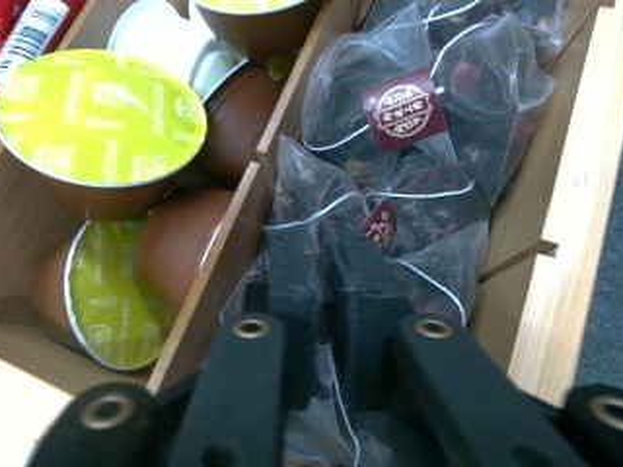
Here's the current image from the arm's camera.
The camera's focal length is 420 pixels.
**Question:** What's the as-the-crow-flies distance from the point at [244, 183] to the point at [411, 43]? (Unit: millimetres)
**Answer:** approximately 70 mm

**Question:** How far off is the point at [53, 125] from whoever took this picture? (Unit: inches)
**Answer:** approximately 3.9 in

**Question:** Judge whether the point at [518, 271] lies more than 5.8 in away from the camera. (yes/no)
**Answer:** no

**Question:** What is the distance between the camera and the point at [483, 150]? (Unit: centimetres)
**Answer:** approximately 12.5 cm

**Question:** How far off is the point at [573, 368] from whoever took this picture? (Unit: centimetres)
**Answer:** approximately 8.7 cm

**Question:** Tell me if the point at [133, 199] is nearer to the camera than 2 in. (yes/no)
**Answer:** no

